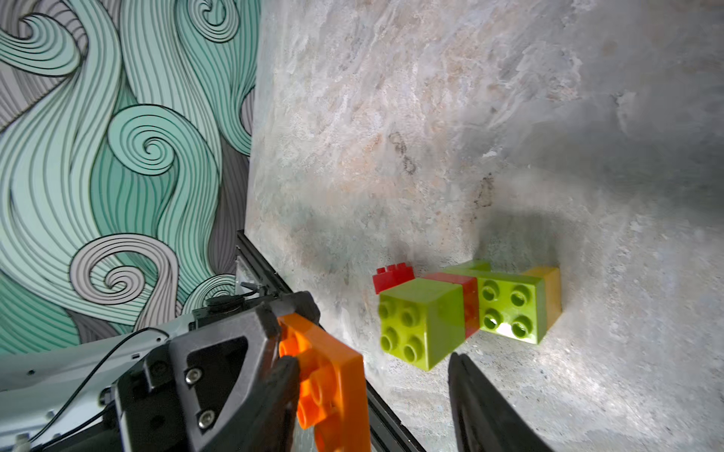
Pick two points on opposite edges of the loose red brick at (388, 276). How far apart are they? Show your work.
Actual size ≈ 4.3 cm
Edges: (373, 283), (411, 266)
Apparent size = √((411 − 373)² + (283 − 266)²) = 42 px
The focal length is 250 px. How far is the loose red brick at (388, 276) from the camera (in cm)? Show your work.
Distance = focal length × actual size ÷ apparent size = 250 × 4.3 ÷ 42 = 25.6 cm
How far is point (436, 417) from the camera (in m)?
0.26
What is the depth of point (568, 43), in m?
0.17
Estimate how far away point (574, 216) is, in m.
0.17
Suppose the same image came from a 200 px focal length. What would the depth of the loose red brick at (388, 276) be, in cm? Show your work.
Distance = focal length × actual size ÷ apparent size = 200 × 4.3 ÷ 42 = 20.5 cm
